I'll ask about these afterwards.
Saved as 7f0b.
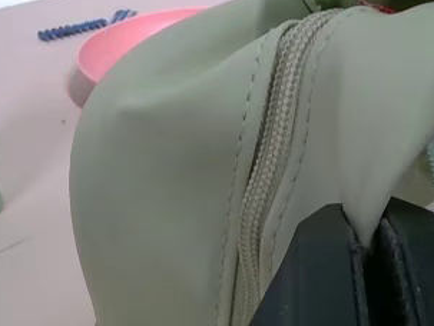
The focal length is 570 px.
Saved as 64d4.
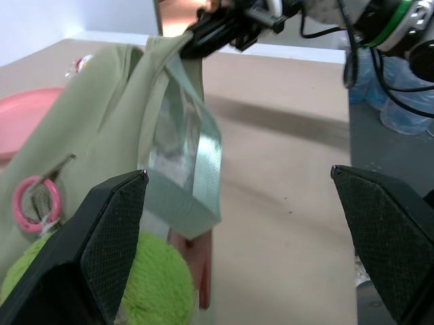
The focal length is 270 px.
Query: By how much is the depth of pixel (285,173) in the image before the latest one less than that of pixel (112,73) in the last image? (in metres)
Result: 0.084 m
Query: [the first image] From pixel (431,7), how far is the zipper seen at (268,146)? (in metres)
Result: 0.045 m
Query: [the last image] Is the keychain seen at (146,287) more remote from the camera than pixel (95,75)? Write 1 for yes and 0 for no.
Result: 0
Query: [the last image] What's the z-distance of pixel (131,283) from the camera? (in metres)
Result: 0.085 m
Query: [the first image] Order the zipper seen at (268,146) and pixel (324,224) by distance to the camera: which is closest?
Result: pixel (324,224)
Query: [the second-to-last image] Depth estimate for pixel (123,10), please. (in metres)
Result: 0.662 m
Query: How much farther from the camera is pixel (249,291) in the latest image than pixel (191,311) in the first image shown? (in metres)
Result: 0.093 m
